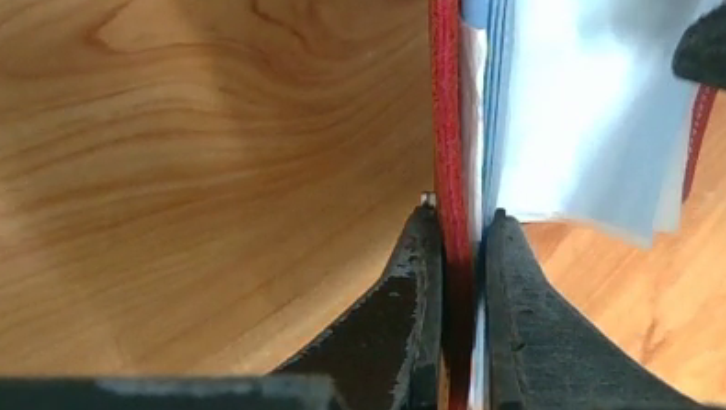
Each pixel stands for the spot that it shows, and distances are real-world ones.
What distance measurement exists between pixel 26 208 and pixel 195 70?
0.157 ft

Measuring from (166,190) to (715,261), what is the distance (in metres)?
0.226

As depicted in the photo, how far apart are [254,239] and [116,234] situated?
3.2 cm

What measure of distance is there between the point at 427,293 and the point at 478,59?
33mm

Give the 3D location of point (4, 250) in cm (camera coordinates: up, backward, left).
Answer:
(-0.9, -17.0, 7.0)

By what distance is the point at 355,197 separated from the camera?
21.6 centimetres

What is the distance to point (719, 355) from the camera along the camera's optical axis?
30.9 cm

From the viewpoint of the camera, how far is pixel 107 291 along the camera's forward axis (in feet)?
0.590

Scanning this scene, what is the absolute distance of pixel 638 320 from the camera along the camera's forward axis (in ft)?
0.920

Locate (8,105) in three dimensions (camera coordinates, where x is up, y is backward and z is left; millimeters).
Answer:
(21, -171, 71)

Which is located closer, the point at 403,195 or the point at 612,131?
the point at 612,131

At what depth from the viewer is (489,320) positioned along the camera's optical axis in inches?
3.82

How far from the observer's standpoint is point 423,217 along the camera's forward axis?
13.7cm

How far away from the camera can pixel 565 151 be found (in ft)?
0.495

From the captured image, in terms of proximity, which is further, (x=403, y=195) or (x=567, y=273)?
(x=567, y=273)

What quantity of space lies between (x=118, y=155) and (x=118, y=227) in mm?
16

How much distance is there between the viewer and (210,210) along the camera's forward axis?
0.635 ft

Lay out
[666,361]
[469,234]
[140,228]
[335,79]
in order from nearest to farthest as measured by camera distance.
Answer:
[469,234], [140,228], [335,79], [666,361]

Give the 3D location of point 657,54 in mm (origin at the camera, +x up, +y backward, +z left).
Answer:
(29, -148, -58)

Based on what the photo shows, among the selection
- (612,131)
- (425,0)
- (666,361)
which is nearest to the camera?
(612,131)

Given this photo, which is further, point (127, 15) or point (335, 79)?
point (335, 79)

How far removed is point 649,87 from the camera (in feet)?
0.491

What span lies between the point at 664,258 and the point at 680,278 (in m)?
0.013
